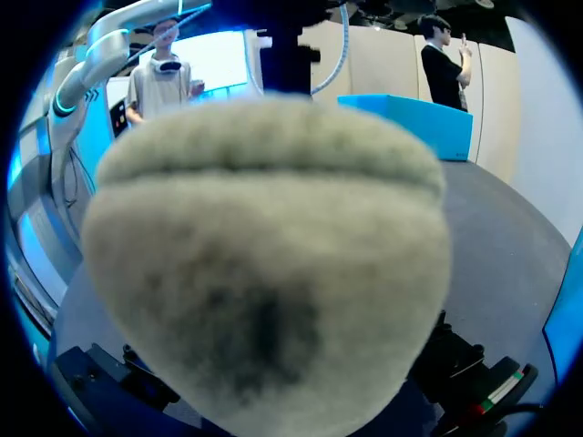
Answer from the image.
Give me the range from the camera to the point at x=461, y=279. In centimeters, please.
12.1 cm.

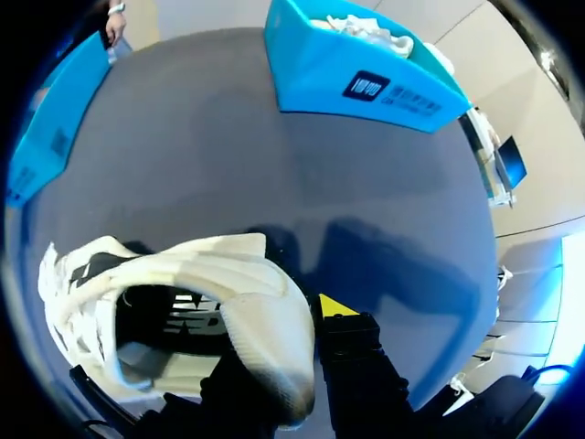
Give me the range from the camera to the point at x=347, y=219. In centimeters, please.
23.9 cm.

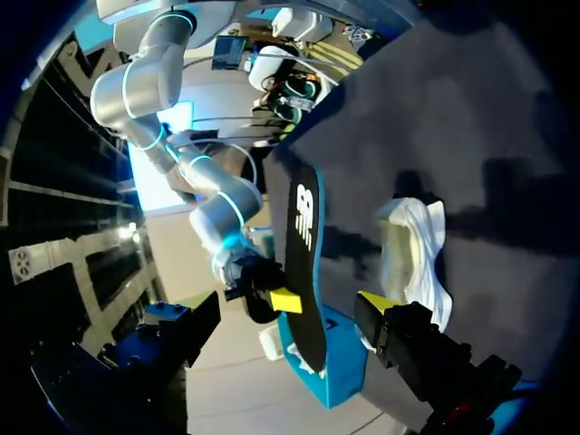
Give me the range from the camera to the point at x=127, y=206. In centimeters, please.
417.6 cm.

